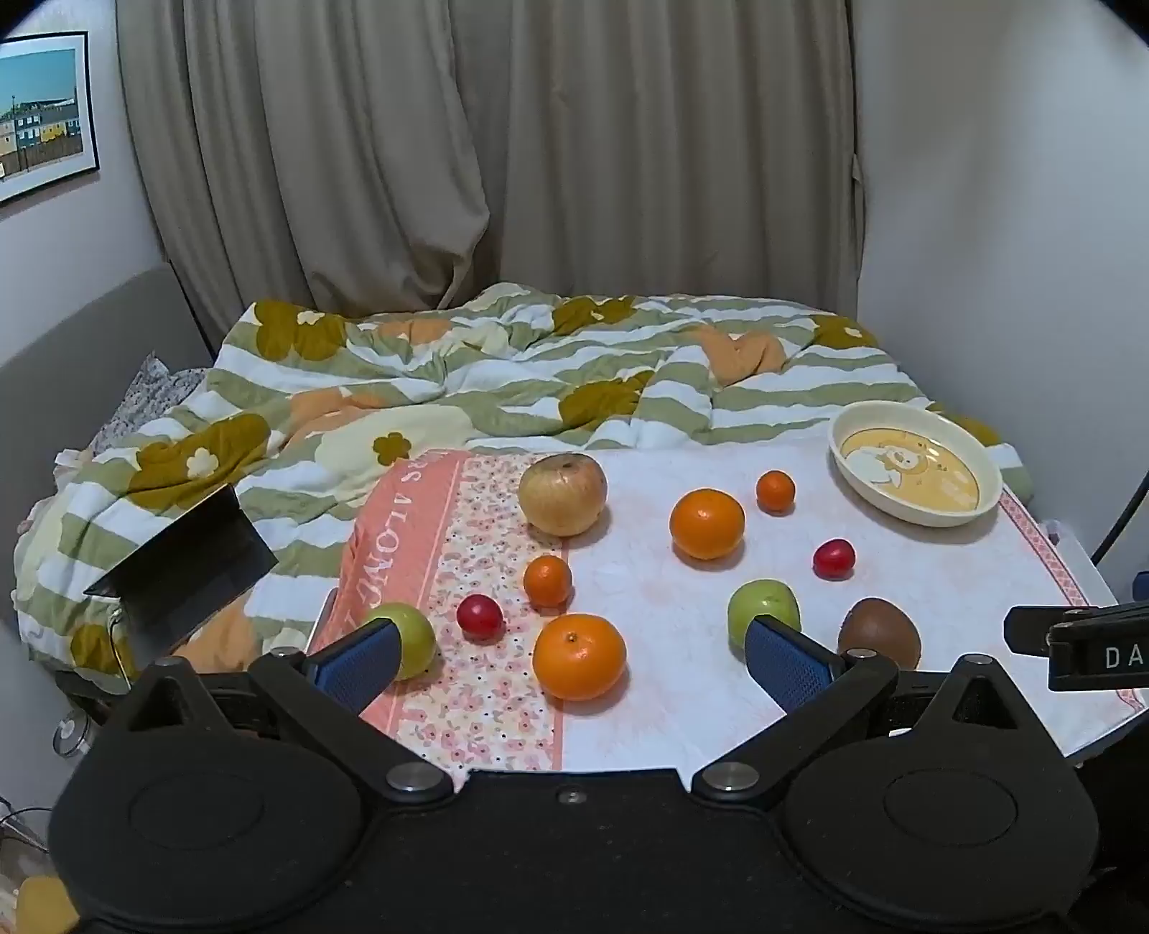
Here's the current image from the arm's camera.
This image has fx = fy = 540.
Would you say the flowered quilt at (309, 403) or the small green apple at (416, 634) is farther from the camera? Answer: the flowered quilt
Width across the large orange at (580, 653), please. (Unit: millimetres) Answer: Probably around 58 millimetres.
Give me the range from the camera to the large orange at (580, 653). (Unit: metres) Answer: Roughly 0.318 metres from the viewpoint.
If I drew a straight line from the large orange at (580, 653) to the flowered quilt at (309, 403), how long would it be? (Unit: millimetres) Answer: I get 915 millimetres.
